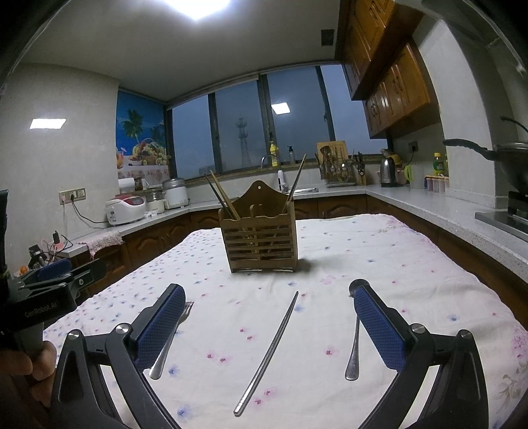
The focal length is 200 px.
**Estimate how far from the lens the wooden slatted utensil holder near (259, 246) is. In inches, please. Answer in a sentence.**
The distance between the lens and the wooden slatted utensil holder near (259, 246) is 15.9in.

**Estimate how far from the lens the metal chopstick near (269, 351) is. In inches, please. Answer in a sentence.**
The distance between the lens and the metal chopstick near (269, 351) is 7.8in.

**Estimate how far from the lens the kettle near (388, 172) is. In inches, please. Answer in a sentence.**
The distance between the lens and the kettle near (388, 172) is 50.8in.

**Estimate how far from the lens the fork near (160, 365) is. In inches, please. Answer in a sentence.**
The distance between the lens and the fork near (160, 365) is 6.9in.

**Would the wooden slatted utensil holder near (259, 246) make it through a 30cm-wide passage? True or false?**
true

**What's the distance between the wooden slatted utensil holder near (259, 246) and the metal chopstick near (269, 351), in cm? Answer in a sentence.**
distance from the wooden slatted utensil holder near (259, 246) to the metal chopstick near (269, 351) is roughly 23.0cm

